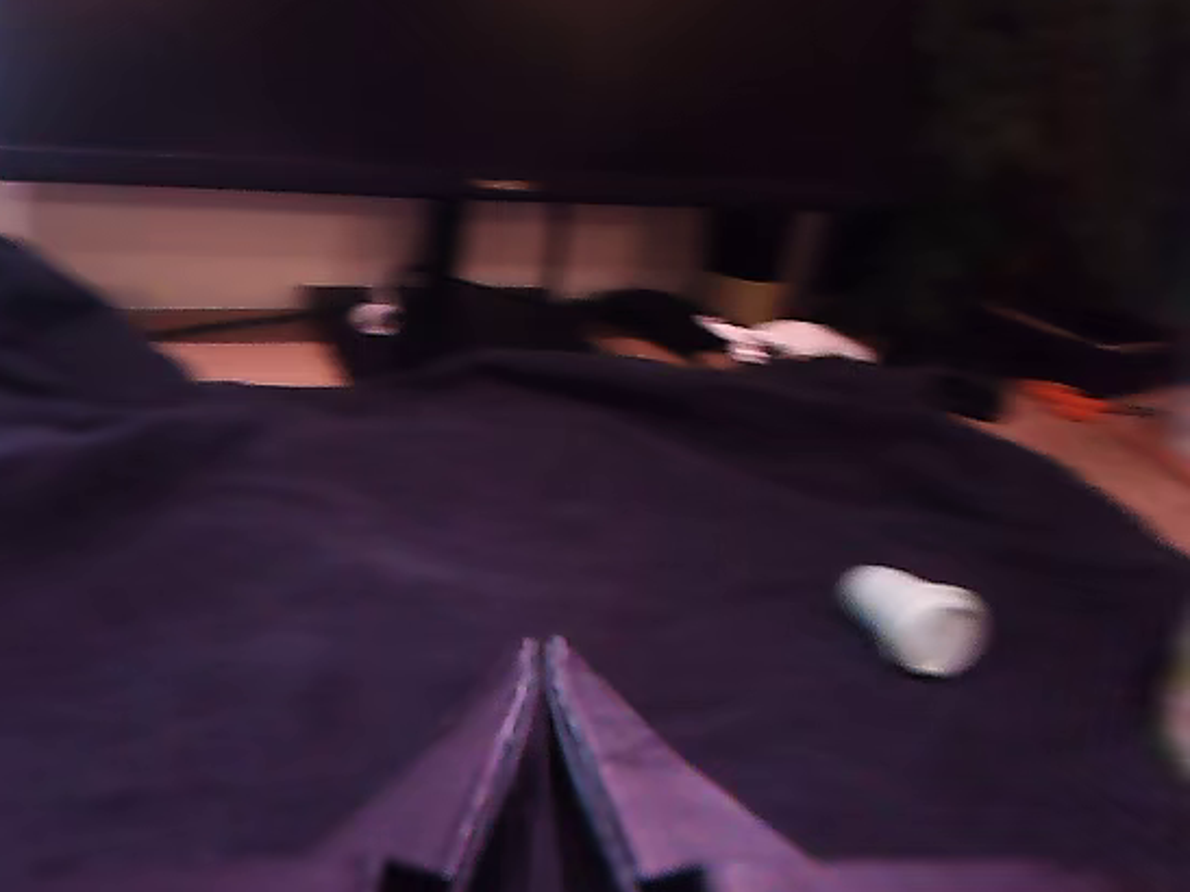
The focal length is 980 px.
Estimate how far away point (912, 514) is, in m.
0.472
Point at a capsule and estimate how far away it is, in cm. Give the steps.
Position in the image: (912, 618)
Edges: (898, 665), (922, 580)
Span in pixels = sqrt((922 - 898)^2 + (665 - 580)^2) = 88 px
True span: about 3.3 cm
Depth = focal length * true span / span in pixels = 980 * 3.3 / 88 = 36.8 cm
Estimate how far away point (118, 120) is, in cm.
50.9
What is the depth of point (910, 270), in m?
0.714
